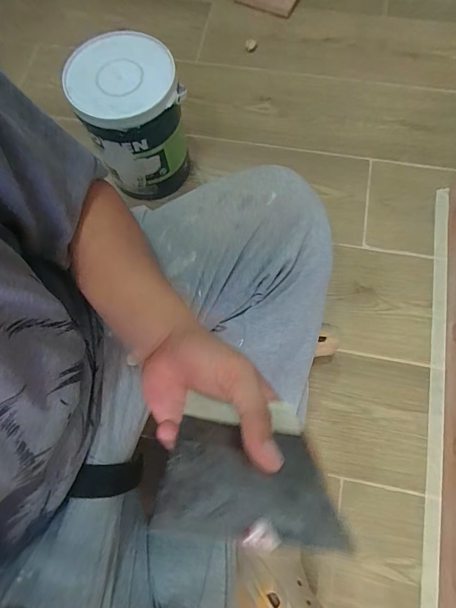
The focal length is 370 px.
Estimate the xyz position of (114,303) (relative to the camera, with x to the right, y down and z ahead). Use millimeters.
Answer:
(-102, -1, 330)

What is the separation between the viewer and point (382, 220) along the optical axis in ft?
2.343

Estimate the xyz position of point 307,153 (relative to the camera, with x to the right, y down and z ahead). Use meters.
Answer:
(0.167, -0.317, 0.770)

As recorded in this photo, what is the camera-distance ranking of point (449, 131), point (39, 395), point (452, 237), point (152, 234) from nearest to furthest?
point (39, 395) → point (152, 234) → point (452, 237) → point (449, 131)

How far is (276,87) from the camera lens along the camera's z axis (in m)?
0.820

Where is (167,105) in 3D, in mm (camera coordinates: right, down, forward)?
(-92, -300, 552)

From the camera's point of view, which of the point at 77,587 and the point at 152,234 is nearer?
the point at 77,587

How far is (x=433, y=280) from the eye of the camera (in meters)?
0.670

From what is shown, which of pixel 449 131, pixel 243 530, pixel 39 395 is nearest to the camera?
pixel 243 530

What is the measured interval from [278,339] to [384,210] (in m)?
0.454

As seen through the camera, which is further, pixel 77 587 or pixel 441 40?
pixel 441 40

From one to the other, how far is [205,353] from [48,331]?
0.520 feet

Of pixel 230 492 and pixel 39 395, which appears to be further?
pixel 39 395

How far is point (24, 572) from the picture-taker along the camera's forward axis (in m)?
0.369

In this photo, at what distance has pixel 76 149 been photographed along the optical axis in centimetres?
33.4

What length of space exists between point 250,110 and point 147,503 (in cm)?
77.5

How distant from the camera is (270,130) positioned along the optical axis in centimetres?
79.9

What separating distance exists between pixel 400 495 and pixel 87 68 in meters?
0.836

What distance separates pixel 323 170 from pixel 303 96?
0.195 meters

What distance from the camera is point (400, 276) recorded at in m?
0.675

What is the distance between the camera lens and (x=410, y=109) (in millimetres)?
767

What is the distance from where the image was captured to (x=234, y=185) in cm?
39.4

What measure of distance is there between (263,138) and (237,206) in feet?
1.576
